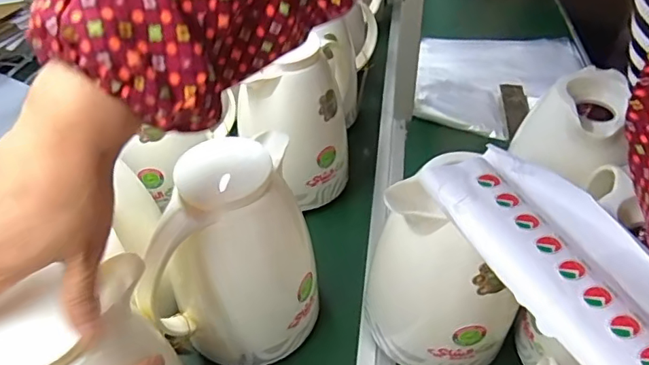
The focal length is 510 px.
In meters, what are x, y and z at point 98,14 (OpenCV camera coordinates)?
(-0.115, -0.085, 0.257)

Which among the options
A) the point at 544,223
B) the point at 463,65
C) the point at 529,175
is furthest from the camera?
the point at 463,65

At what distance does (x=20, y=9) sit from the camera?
3.039ft

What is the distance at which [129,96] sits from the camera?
0.900ft

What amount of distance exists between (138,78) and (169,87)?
0.057ft

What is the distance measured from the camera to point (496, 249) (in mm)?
357

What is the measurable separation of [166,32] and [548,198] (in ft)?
1.018

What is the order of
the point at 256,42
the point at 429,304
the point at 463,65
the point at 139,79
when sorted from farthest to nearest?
the point at 463,65, the point at 429,304, the point at 256,42, the point at 139,79

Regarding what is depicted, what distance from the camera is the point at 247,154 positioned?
482mm

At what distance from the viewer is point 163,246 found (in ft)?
1.326

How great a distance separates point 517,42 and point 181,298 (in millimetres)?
875

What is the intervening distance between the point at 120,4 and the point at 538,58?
2.985ft

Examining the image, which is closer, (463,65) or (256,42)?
(256,42)

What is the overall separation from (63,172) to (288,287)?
0.946 ft

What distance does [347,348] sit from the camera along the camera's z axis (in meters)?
0.542

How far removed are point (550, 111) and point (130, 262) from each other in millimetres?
432

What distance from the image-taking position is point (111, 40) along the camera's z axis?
258mm

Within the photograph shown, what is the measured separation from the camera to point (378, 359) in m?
0.528

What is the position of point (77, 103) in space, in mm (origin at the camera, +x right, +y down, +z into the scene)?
(-134, -43, 274)

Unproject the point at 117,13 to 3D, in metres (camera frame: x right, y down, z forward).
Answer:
(-0.107, -0.088, 0.263)

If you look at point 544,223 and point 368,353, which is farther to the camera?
point 368,353

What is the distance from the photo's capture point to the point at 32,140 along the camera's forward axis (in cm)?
27.8

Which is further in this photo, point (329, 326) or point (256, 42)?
point (329, 326)
